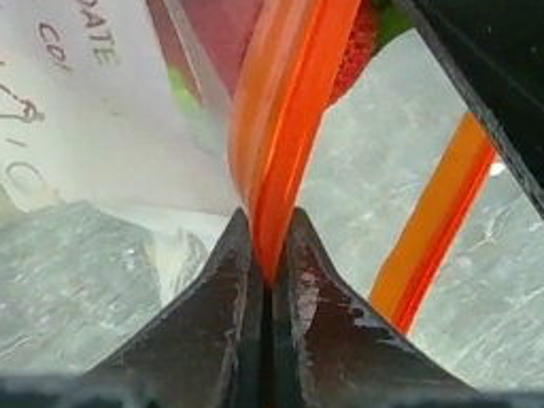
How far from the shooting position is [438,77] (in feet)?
1.201

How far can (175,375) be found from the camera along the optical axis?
0.079 meters

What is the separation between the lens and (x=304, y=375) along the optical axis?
7.8 cm

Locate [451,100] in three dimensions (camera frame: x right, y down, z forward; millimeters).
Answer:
(81, -47, 373)

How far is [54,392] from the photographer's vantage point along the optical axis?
35 millimetres

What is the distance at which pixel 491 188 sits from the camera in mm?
396

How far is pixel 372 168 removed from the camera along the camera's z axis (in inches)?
14.82

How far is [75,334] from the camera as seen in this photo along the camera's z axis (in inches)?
14.72

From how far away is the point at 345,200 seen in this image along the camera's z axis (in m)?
0.380

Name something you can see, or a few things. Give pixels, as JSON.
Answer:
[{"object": "white label", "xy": [47, 60]}]
